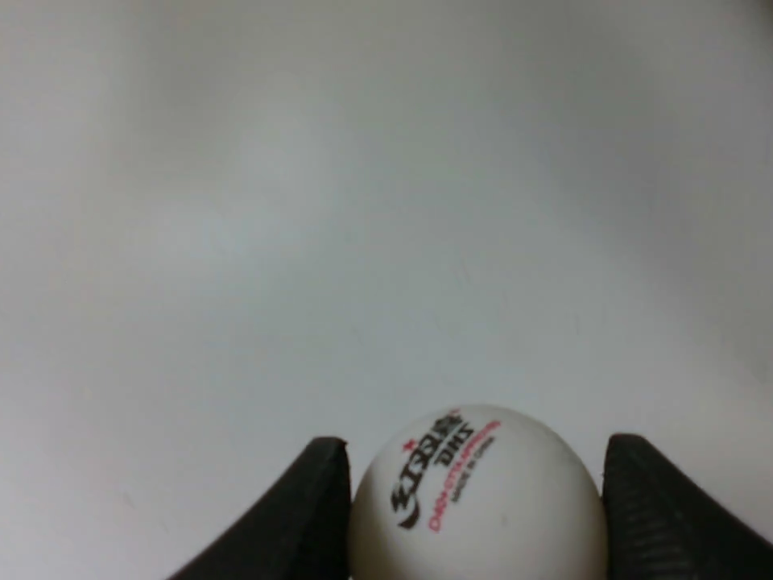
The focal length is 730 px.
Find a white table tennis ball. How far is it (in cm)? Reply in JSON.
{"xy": [476, 504], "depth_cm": 9.6}
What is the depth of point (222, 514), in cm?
21.7
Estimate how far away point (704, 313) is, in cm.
20.6
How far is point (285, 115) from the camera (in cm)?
20.3
